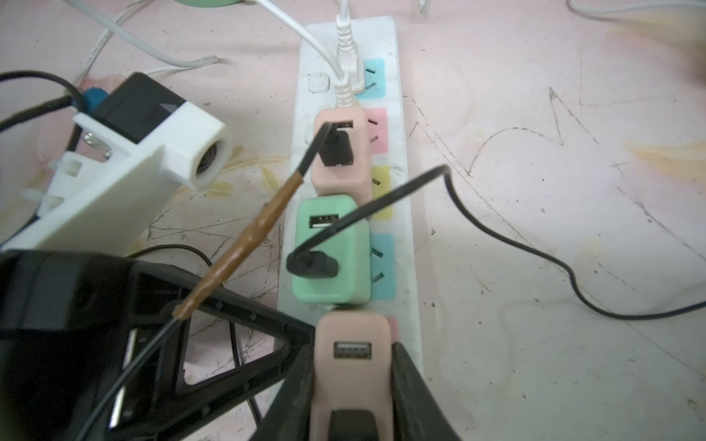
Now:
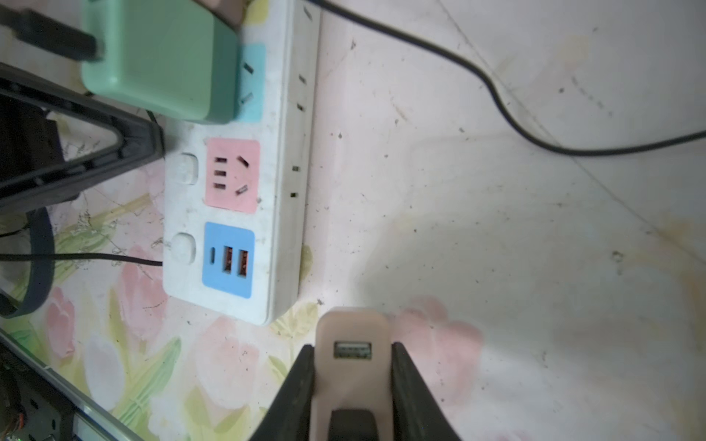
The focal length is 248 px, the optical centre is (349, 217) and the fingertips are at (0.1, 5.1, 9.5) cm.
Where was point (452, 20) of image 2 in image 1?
[506, 221]
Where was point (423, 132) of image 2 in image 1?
[506, 301]
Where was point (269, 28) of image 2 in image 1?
[394, 223]
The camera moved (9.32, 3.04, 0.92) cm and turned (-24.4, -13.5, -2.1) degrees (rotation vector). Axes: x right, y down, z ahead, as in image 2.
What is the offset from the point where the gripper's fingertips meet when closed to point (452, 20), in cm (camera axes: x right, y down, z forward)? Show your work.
Match in image 1: (506, 221)
Lens distortion: small
With the camera's turn undone = (506, 221) rotated by (24.4, 13.5, 2.1) degrees = (629, 106)
Disparity in x = 629 - 452 = 177 px
Pixels from centre = 629 - 349 = 280 px
Depth = (focal length * move right - pixels from centre * move ahead) / disparity = (248 * 9.32 - 280 * 0.92) / 177 = (2311.36 - 257.6) / 177 = 2053.76 / 177 = 11.6 cm
Right of the camera: about 4.9 cm
Down from the camera: about -8.6 cm
Offset = (right, down, depth) - fingertips = (4.9, -8.6, 11.6) - (0.1, 5.1, 9.5) = (4.8, -13.7, 2.1) cm
Between the fingers? no
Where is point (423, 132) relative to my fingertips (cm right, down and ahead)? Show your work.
Match in image 1: (506, 301)
Lens distortion: small
With the camera's turn undone = (506, 301) rotated by (24.4, 13.5, 2.1) degrees = (588, 205)
Disparity in x = 588 - 423 = 165 px
Pixels from centre = 588 - 349 = 239 px
Depth = (focal length * move right - pixels from centre * move ahead) / disparity = (248 * 9.32 - 239 * 0.92) / 165 = (2311.36 - 219.88) / 165 = 2091.48 / 165 = 12.7 cm
Right of the camera: about 3.8 cm
Down from the camera: about -4.1 cm
Offset = (right, down, depth) - fingertips = (3.8, -4.1, 12.7) - (0.1, 5.1, 9.5) = (3.7, -9.2, 3.2) cm
Between the fingers? no
